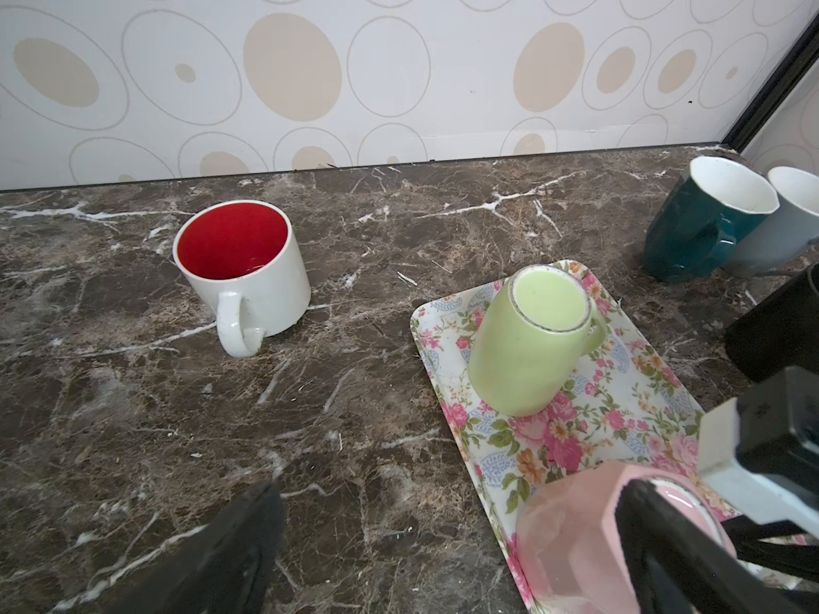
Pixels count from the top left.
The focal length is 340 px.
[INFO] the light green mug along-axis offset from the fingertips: 0.128 m
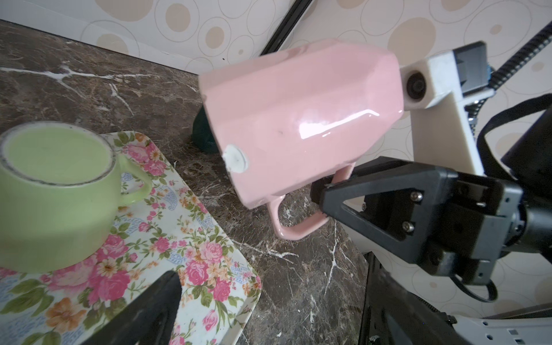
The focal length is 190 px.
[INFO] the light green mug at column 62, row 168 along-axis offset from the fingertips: 0.054 m
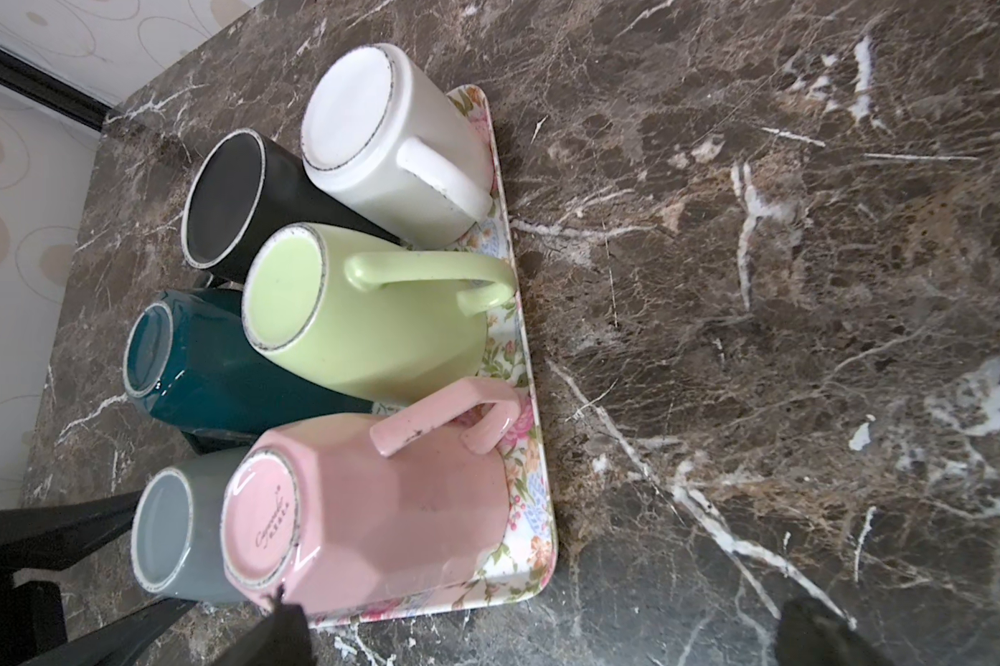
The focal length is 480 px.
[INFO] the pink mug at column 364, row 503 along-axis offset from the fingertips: 0.076 m
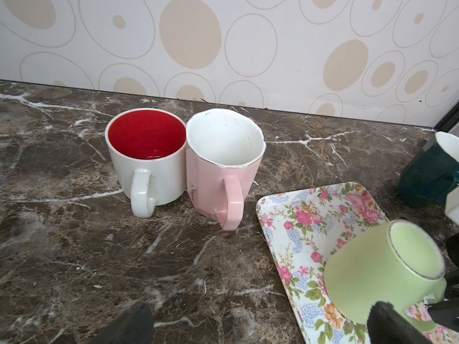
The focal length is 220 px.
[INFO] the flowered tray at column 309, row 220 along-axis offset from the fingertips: 0.213 m
